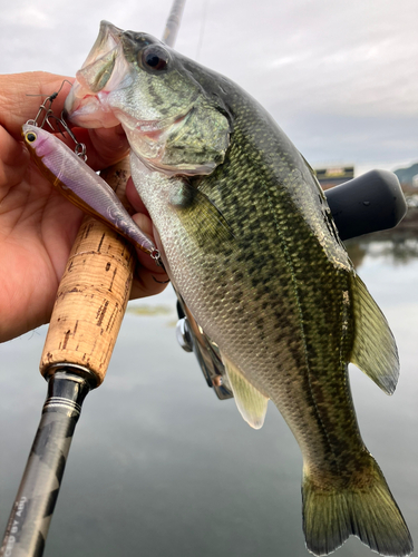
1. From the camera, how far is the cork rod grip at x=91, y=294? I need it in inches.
The cork rod grip at x=91, y=294 sits about 10.3 inches away.
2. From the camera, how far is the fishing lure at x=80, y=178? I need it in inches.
The fishing lure at x=80, y=178 sits about 10.6 inches away.
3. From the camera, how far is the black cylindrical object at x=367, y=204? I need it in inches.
The black cylindrical object at x=367, y=204 sits about 10.8 inches away.
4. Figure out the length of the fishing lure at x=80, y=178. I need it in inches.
It comes to about 3.6 inches.
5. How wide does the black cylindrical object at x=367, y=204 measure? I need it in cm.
About 2.8 centimeters, judging by the image.
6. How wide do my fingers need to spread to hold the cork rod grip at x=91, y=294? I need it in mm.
33 millimeters or so.
